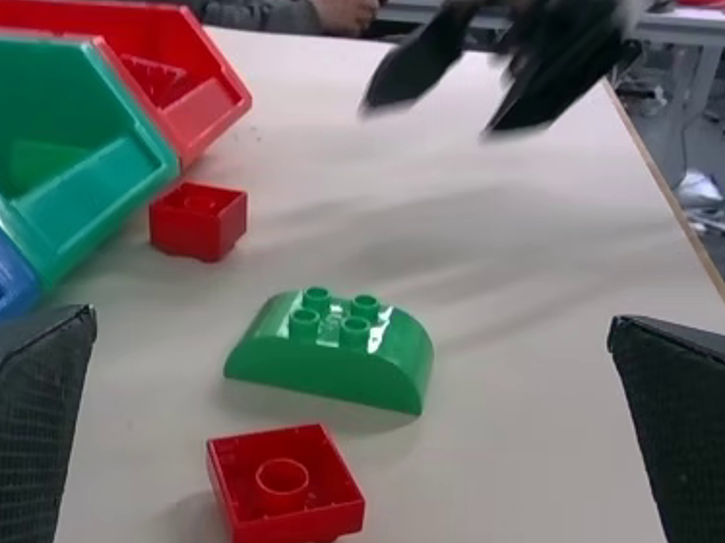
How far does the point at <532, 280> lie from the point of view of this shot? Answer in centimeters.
32.7 cm.

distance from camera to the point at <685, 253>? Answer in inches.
Depth: 14.3 in.

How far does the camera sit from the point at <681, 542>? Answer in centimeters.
Approximately 8.7 cm.

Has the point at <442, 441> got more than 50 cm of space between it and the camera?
no

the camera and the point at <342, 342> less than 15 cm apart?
no

